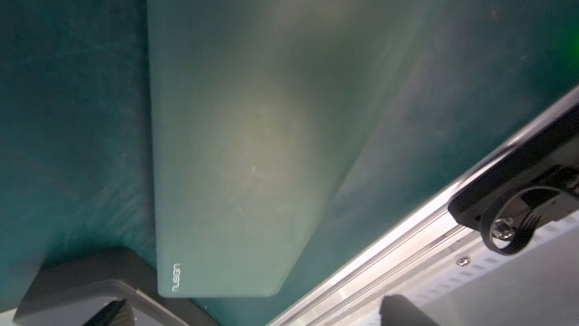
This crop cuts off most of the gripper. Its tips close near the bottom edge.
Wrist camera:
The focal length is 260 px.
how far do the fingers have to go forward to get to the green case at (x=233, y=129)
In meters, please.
Around 0.020 m forward.
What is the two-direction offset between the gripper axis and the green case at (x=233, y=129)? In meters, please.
Go 0.007 m left and 0.061 m up.
